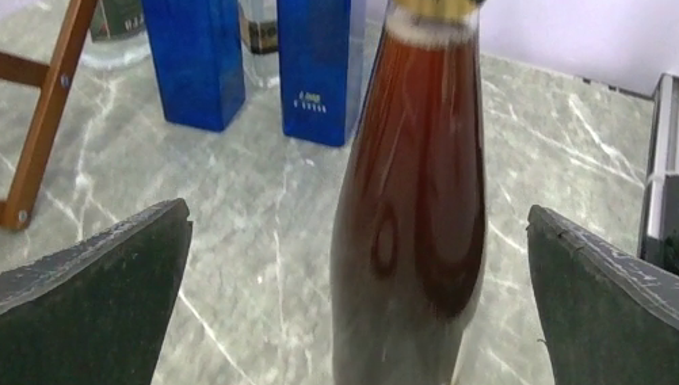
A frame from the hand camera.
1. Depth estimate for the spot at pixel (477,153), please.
That's 8.4 in.
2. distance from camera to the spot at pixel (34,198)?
Roughly 17.9 in from the viewpoint.
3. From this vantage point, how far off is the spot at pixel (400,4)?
7.0 in from the camera.
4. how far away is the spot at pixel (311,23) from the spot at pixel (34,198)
Estimated: 9.7 in.
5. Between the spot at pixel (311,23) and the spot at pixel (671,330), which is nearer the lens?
The nearer one is the spot at pixel (671,330).
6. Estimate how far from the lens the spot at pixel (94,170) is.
I'd estimate 19.8 in.
